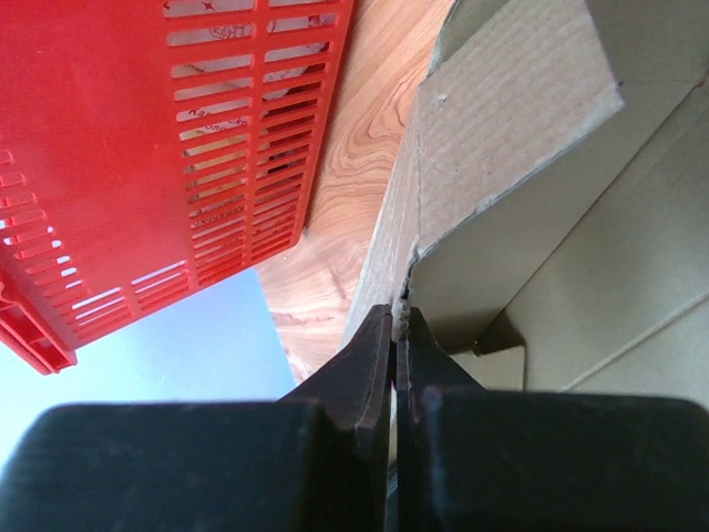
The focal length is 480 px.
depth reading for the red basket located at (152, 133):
26.2cm
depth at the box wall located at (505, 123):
10.2cm
